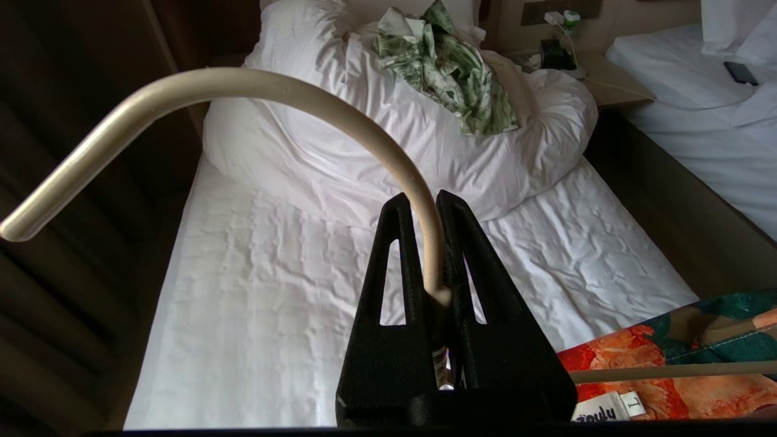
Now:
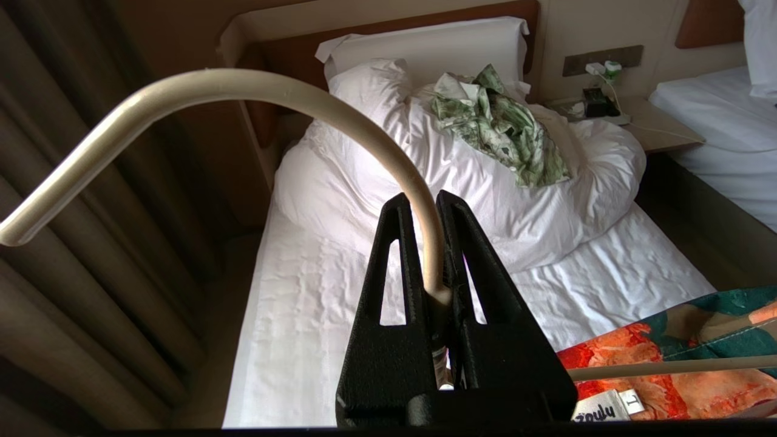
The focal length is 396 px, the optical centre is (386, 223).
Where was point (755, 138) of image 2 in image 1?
[702, 95]
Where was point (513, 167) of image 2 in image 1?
[458, 113]
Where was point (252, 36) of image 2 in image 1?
out of view
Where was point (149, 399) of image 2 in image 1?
[69, 366]
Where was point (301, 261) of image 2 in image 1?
[230, 216]
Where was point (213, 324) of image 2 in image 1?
[147, 285]
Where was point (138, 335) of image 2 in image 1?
[52, 298]
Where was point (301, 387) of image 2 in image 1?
[224, 350]
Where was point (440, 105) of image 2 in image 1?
[381, 42]
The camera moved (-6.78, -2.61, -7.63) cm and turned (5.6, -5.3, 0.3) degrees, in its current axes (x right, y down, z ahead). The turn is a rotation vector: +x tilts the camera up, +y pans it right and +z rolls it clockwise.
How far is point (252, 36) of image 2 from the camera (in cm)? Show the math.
Same point in image 1: out of view, so can't triangulate
Estimated depth: about 145.9 cm
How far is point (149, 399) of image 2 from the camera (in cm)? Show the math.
Same point in image 1: (69, 366)
Lens distortion: small
With the camera's turn undone = (69, 366) rotated by (-5.6, 5.3, -0.3) degrees = (115, 402)
Parallax in x = 115 - 149 = -34 px
Pixels from centre = 115 - 386 = -271 px
Depth = (focal length * move right - pixels from centre * move ahead) / parallax = (396 * (-6.78) - (-271) * (-7.63)) / (-34) = (-2684.88 - 2067.73) / (-34) = -4752.61 / (-34) = 139.8 cm
